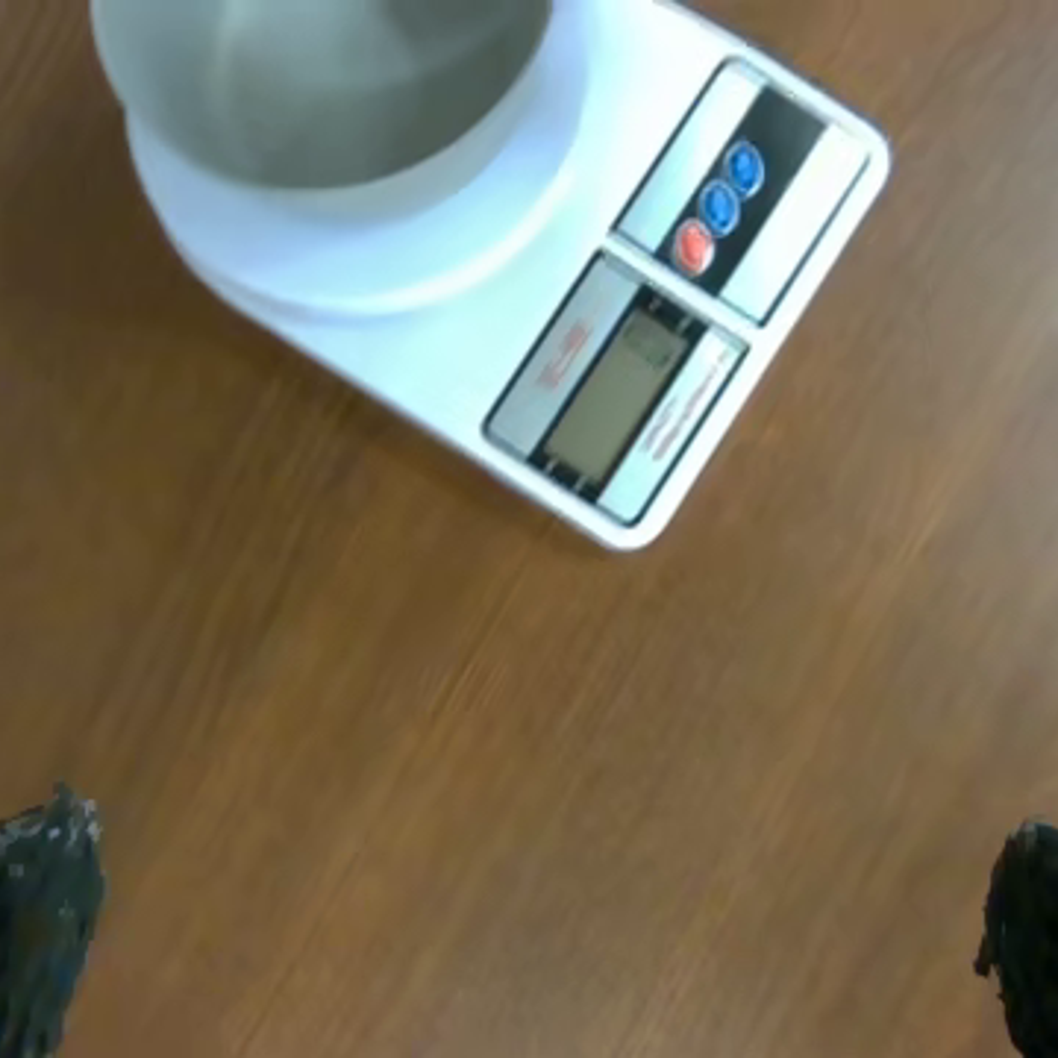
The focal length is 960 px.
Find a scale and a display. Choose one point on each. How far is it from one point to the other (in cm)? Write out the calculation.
Scale: pixel (568, 354), depth ≈ 28.9 cm
Display: pixel (639, 362), depth ≈ 29.0 cm
Gap across the image ≈ 2.2 cm
Depth gap = 29.0 - 28.9 = 0.1 cm
Distance = √(gap across the image² + depth gap²) = √(2.2² + 0.1²) = 2.2 cm
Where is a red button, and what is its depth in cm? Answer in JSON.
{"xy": [692, 248], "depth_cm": 29.2}
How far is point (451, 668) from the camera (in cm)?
30.2
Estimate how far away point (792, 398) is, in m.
0.30
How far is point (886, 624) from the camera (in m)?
0.29
